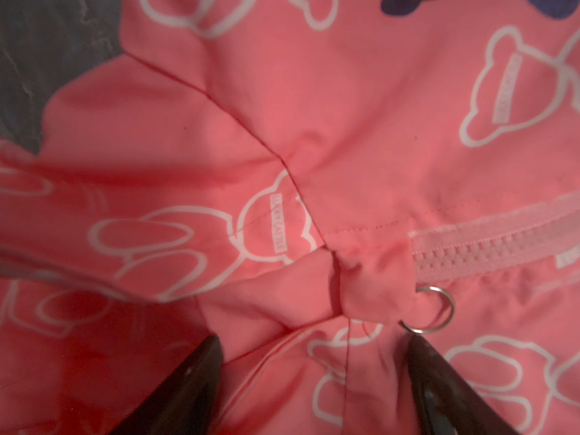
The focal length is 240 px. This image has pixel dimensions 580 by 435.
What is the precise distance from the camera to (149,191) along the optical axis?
0.086 m

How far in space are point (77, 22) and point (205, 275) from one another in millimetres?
112

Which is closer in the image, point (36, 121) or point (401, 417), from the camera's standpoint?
point (401, 417)

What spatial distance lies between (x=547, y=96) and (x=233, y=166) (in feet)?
0.326

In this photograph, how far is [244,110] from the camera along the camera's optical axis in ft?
0.253

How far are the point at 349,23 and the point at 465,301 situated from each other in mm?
95

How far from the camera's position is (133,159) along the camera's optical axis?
3.28 inches

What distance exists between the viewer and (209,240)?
85 millimetres

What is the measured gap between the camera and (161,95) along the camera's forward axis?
8.2cm

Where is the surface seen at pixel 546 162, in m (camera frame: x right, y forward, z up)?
(0.079, 0.068, 0.016)

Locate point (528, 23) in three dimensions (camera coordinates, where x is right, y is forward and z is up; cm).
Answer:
(7.1, 6.5, 5.4)

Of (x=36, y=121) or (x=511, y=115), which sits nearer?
(x=511, y=115)

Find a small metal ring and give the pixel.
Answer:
[435, 310]

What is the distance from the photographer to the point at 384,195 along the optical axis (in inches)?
3.05

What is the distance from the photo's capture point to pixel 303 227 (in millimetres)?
83

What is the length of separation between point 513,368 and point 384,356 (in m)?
0.046

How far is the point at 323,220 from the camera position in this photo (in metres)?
0.083
